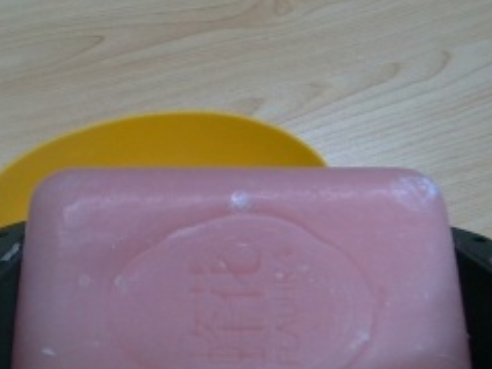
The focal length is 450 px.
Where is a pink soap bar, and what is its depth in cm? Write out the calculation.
Location: (242, 338)
Opposite edges: (17, 318), (461, 318)
Span in the image = 461 − 17 = 444 px
True span ≈ 7.4 cm
Distance = focal length × true span ÷ span in the image = 450 × 7.4 ÷ 444 = 7.5 cm
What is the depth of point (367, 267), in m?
0.074
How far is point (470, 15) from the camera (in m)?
0.271
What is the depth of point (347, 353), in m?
0.070
